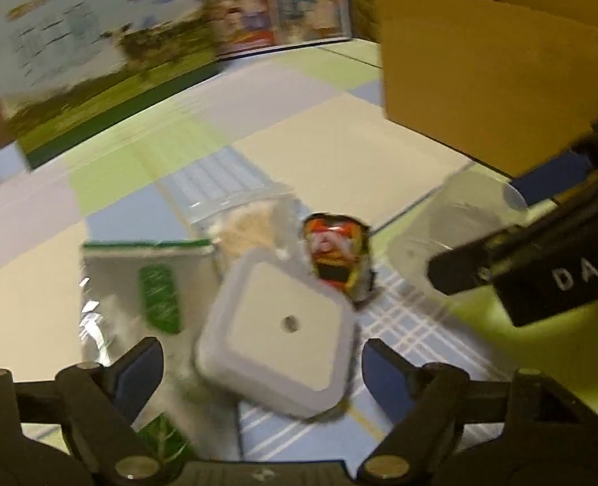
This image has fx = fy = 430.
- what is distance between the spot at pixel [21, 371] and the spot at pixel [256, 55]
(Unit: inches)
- Approximately 19.8 in.
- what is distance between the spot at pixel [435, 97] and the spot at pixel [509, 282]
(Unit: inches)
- Approximately 9.5 in.
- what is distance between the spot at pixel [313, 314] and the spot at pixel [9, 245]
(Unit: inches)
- Approximately 11.2 in.
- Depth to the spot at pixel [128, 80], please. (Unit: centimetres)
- Approximately 44.2 cm.
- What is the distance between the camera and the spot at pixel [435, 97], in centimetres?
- Approximately 31.6 cm.
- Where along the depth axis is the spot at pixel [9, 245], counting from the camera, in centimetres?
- Approximately 31.0 cm.
